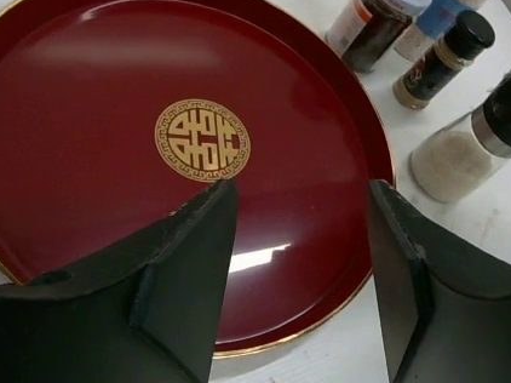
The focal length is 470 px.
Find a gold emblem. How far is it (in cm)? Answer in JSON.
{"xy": [204, 142], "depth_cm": 34.2}
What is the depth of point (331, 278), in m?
0.33
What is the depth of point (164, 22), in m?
0.39
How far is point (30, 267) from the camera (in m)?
0.25
